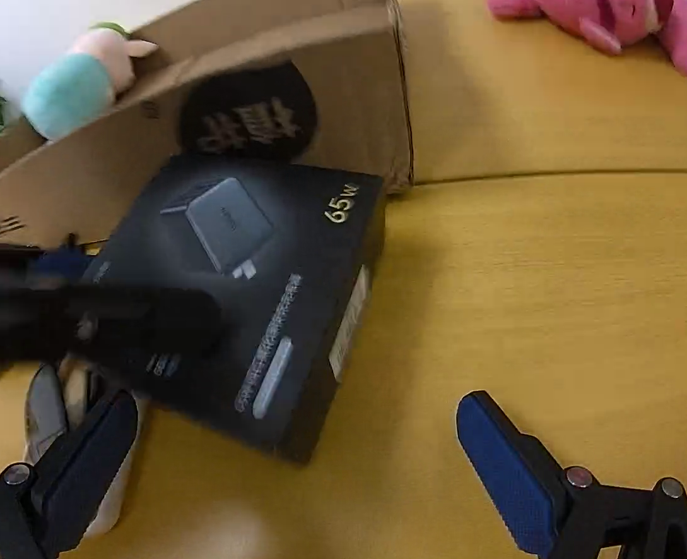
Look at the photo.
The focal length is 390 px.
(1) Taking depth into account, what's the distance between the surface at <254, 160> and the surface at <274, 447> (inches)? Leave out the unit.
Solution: 4.2
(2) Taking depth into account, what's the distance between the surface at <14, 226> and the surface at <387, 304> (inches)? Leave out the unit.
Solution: 10.7
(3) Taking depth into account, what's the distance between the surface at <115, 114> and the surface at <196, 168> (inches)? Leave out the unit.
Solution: 1.9
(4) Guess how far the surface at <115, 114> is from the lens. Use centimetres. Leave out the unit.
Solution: 13.8
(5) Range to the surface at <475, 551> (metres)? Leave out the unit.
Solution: 0.094
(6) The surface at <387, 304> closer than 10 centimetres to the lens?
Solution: No
